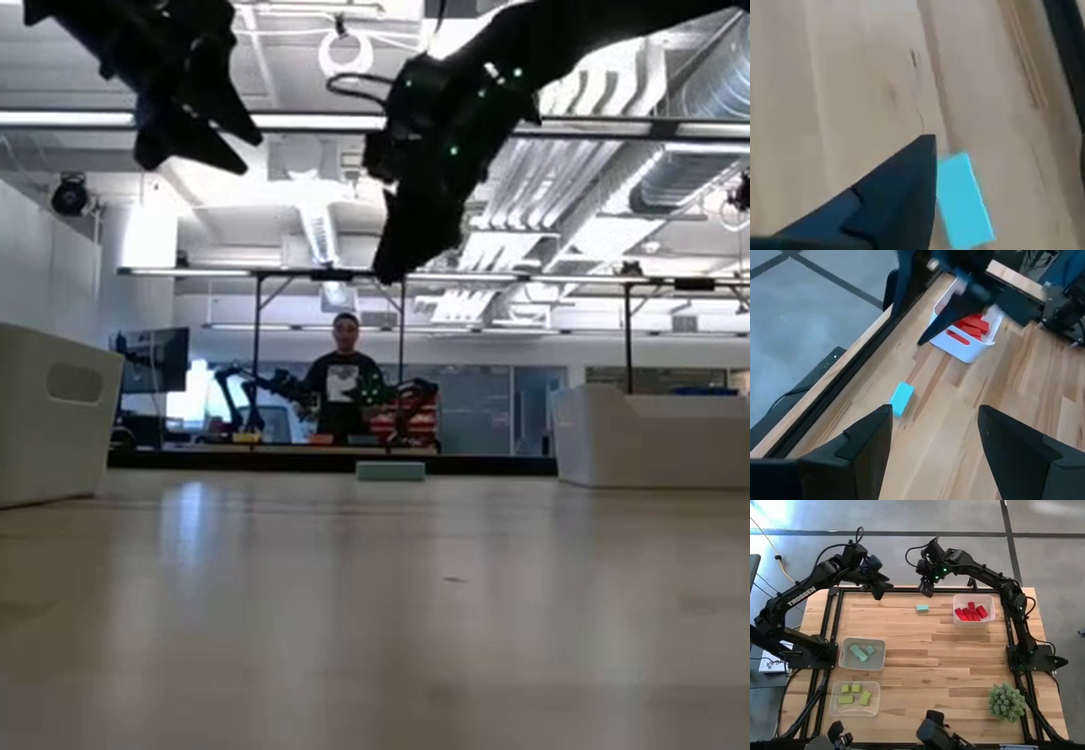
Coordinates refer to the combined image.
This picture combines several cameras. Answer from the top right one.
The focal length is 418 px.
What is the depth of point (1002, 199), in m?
0.292
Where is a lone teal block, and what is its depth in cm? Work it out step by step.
Pixel: (966, 200)
Opposite edges: (943, 154), (972, 248)
Apparent size = √((972 − 943)² + (248 − 154)²) = 98 px
Real size ≈ 6.3 cm
Distance from the camera = focal length × real size ÷ apparent size = 418 × 6.3 ÷ 98 = 26.9 cm
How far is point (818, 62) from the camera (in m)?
0.316
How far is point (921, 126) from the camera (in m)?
0.304
